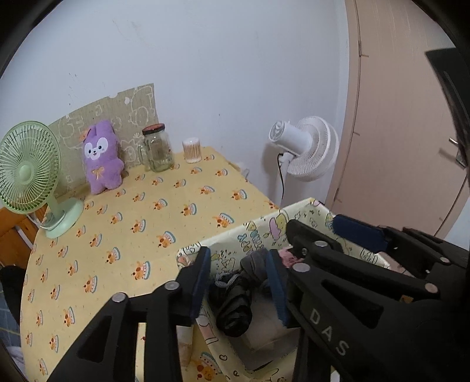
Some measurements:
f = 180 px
> The small cotton-swab tub width? Answer in centimeters. A rough figure will do.
The small cotton-swab tub: about 6 cm.
> Please tell me the depth of the small cotton-swab tub as seen from the camera. Answer in centimeters. A rough figure will do.
Estimated at 54 cm.
> the purple plush rabbit or the yellow patterned fabric bin nearer to camera
It's the yellow patterned fabric bin.
